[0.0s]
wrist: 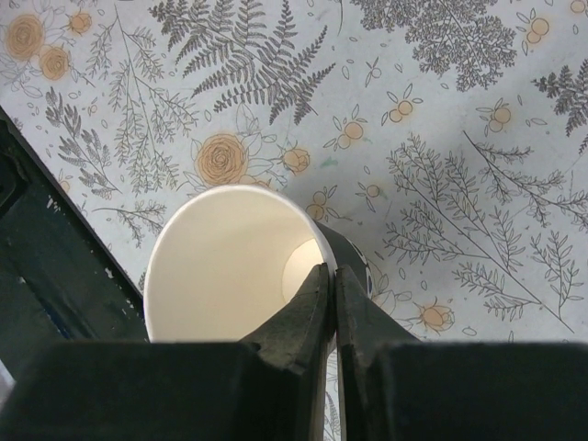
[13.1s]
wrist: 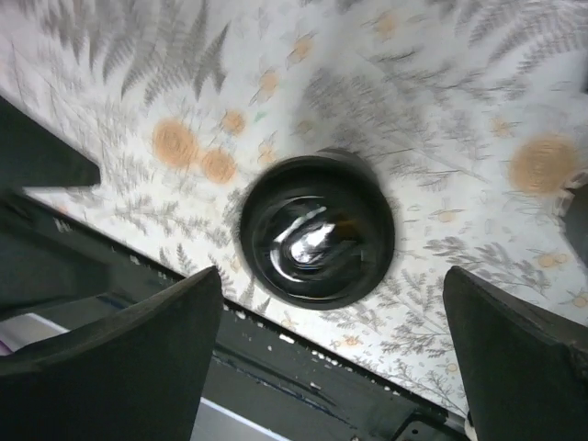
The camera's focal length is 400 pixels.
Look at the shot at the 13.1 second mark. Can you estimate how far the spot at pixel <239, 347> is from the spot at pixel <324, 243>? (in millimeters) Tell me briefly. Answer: 245 millimeters or so.
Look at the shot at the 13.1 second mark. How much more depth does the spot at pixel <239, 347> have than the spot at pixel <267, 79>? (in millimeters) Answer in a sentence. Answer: The spot at pixel <239, 347> is 96 millimeters farther back.
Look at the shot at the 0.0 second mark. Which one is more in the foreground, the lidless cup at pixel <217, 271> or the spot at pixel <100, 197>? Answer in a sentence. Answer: I'd say the lidless cup at pixel <217, 271>.
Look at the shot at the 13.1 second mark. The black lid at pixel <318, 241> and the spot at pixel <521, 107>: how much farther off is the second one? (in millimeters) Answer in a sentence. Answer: It's 68 millimeters deeper.
